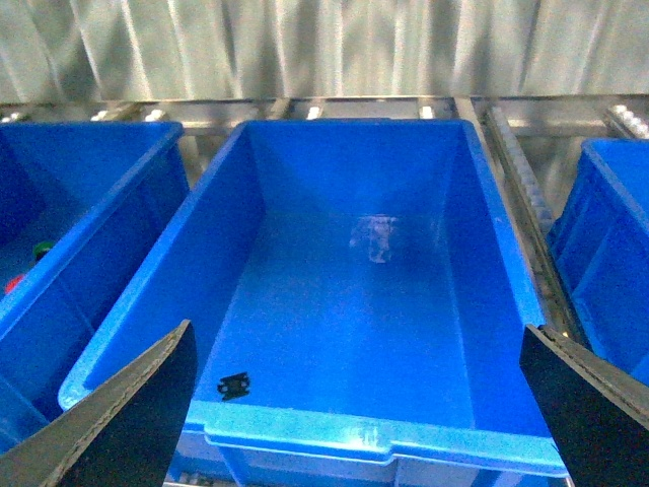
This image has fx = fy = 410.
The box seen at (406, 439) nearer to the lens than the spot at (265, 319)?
yes
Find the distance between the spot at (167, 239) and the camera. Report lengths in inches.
16.6 inches
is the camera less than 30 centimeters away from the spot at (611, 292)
no
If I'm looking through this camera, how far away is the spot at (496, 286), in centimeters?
40.0 centimeters
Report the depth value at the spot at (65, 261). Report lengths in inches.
16.1 inches
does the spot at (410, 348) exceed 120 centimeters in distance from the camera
no
